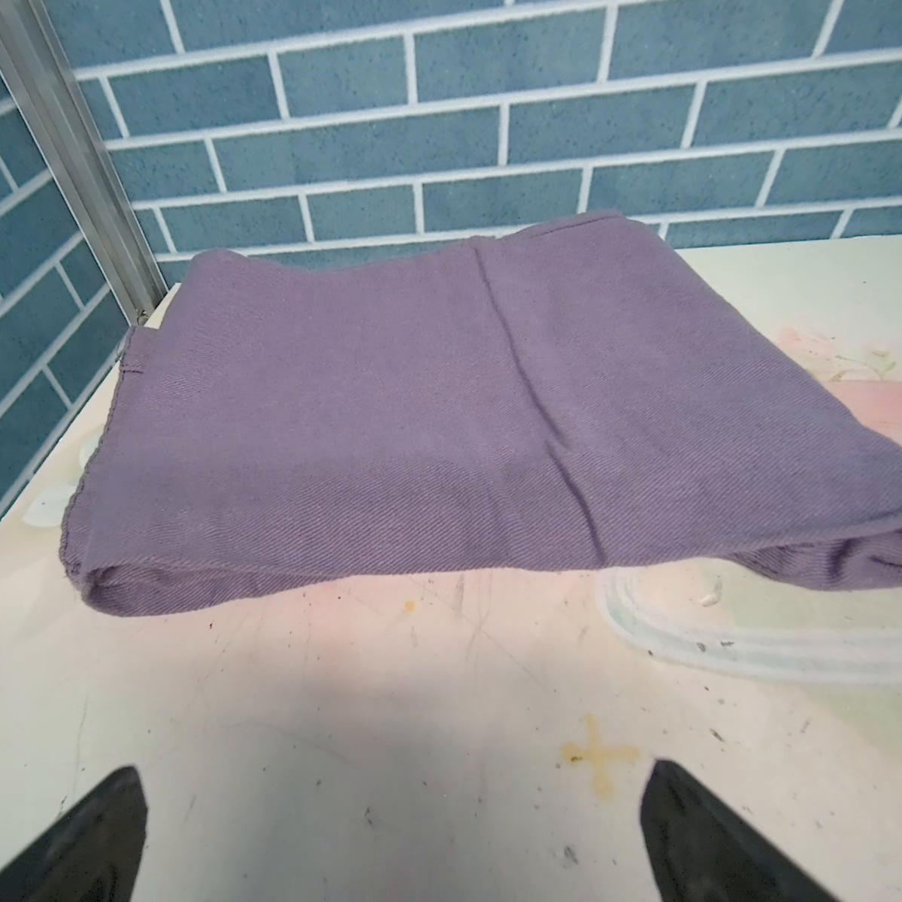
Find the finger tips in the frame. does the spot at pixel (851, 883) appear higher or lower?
lower
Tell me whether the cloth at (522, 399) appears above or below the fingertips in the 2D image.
above
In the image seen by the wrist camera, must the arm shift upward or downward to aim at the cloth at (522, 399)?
up
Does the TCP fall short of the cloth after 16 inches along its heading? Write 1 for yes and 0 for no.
0
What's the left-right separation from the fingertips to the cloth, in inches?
right 2.5
